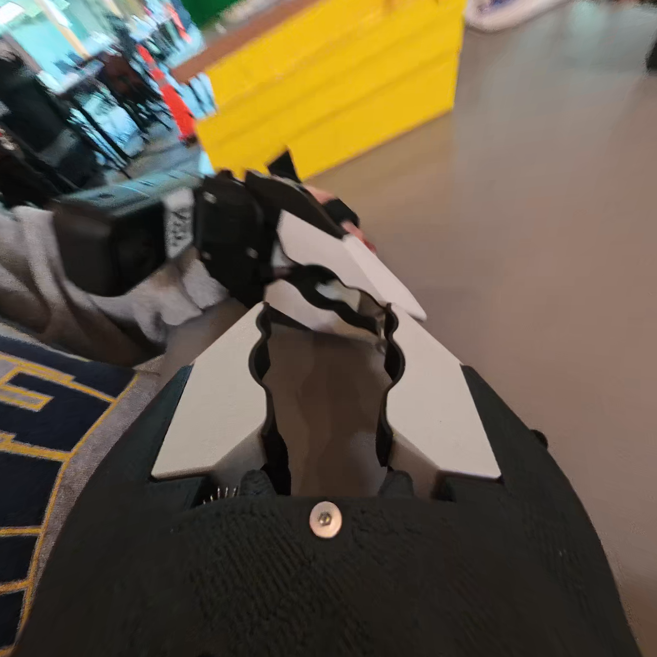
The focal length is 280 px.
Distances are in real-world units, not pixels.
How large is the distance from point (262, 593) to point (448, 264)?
0.21 m

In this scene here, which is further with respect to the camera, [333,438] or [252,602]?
[333,438]

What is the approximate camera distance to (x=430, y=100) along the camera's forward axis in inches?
12.09

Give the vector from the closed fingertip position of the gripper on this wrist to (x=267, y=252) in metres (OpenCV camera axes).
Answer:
(-0.041, -0.038, 0.032)

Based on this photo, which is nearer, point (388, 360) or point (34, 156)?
point (388, 360)

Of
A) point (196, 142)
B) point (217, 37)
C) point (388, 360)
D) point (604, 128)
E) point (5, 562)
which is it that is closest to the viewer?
point (388, 360)

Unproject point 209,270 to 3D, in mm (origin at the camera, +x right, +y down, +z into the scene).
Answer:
(-86, -43, 201)

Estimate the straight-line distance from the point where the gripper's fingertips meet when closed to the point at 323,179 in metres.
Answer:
0.24

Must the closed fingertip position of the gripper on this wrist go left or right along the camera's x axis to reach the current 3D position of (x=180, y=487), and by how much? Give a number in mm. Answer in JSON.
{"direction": "left", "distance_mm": 31}

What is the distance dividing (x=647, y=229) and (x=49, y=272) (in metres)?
0.46

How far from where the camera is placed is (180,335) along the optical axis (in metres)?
0.27

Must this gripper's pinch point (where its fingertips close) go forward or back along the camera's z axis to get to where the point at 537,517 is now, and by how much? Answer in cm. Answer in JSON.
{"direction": "back", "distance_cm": 9.9}

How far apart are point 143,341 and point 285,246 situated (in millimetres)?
228

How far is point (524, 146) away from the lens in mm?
245

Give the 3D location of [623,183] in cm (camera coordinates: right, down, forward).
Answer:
(20.7, -10.2, 19.3)

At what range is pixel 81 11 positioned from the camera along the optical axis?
359.4cm

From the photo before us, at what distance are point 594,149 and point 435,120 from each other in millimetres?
161

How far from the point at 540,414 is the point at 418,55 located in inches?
13.40

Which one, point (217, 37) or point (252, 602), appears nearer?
point (252, 602)

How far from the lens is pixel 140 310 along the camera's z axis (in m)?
0.26

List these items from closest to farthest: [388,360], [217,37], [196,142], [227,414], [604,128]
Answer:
1. [227,414]
2. [388,360]
3. [604,128]
4. [217,37]
5. [196,142]

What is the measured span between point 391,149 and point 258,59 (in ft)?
0.85

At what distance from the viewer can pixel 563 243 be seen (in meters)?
0.19

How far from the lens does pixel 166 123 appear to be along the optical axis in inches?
142.70

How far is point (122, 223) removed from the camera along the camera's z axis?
0.401ft

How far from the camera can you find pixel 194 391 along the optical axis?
0.08 metres

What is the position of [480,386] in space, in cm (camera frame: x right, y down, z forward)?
(4.6, 1.7, 8.3)
